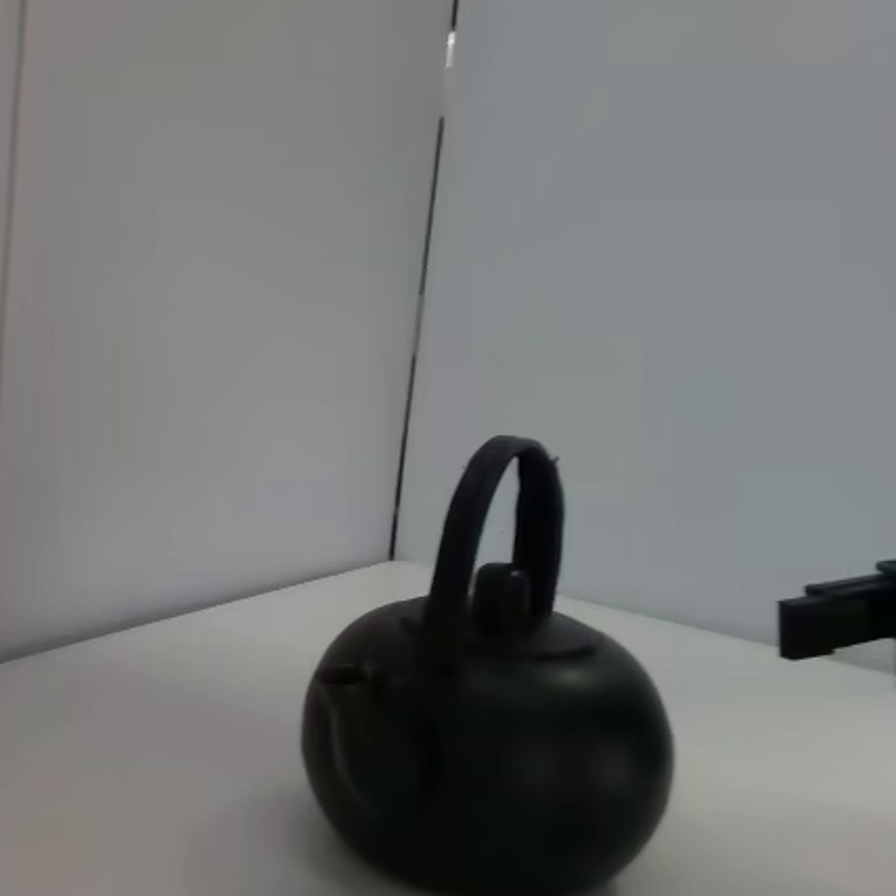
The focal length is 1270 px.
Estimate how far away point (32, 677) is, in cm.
63.0
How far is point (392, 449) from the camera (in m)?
0.962
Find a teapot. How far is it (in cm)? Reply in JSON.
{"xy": [488, 760], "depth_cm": 41.5}
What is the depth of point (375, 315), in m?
0.908
